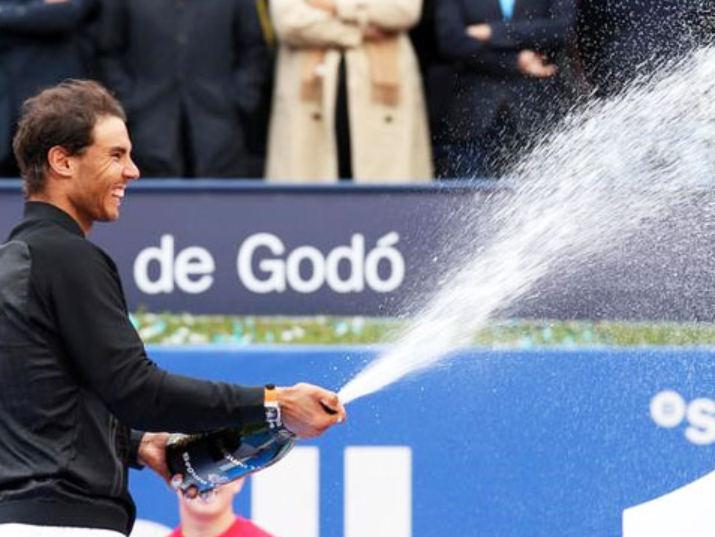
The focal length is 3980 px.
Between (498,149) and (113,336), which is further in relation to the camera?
(498,149)

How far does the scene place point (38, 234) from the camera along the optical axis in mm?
9196

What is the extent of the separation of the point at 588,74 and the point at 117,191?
805 cm

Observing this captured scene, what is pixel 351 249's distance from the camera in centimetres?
1653

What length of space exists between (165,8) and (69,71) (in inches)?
23.8

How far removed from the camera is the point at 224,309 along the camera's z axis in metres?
16.4

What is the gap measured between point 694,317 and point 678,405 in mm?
2173

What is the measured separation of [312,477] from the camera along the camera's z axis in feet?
41.6

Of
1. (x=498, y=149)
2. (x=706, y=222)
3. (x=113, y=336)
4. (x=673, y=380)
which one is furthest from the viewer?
(x=498, y=149)

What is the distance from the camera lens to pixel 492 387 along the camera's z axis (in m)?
12.6

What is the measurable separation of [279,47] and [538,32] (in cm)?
133

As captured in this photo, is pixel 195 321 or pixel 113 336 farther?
pixel 195 321

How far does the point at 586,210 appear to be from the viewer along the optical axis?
14.4 metres

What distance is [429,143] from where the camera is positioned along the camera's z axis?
19042 millimetres

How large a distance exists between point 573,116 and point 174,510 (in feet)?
16.0

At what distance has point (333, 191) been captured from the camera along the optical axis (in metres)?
16.8

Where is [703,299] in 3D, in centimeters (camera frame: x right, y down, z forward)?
(127, 11, 1453)

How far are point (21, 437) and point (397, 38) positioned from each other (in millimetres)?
9716

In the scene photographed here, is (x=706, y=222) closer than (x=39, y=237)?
No

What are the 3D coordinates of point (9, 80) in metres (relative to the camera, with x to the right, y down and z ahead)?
(-1.66, -0.90, 19.05)

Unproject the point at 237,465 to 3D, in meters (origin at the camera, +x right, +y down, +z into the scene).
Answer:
(-0.29, 0.48, 9.76)

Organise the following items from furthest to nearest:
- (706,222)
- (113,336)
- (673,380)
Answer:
(706,222), (673,380), (113,336)

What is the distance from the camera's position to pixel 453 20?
728 inches
